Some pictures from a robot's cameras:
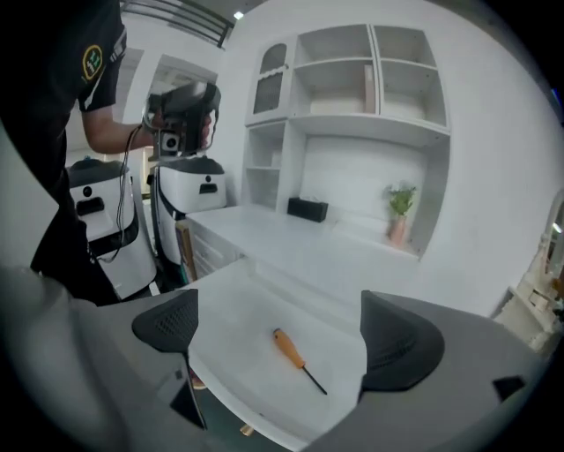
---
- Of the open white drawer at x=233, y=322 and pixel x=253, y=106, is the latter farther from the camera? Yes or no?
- yes
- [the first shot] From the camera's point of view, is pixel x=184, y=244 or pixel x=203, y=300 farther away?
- pixel x=184, y=244
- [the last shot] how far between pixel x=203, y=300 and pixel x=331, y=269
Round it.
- 35 centimetres
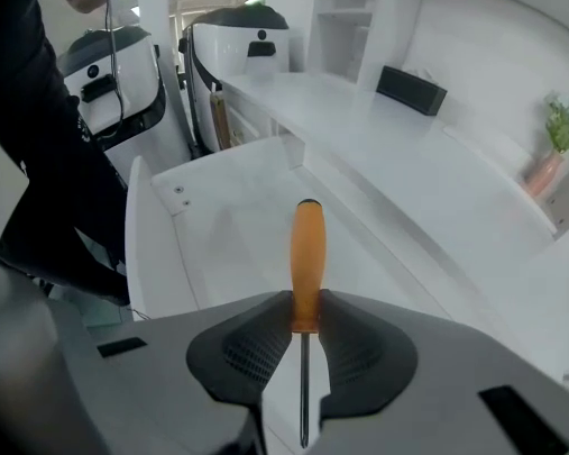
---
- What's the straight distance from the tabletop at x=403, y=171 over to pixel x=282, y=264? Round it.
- 21 centimetres
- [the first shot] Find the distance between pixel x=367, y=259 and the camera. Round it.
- 39 centimetres
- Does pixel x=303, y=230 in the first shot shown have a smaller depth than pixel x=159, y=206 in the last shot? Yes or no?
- no
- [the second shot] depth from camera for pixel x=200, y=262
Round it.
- 26 centimetres
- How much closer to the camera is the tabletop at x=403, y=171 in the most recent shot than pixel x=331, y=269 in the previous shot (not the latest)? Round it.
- 15 centimetres
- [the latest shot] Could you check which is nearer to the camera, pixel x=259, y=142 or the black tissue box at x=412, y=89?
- pixel x=259, y=142
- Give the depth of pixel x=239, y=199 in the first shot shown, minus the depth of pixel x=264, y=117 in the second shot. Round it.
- 91 centimetres
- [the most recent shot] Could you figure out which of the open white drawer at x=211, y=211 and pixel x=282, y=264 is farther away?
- the open white drawer at x=211, y=211
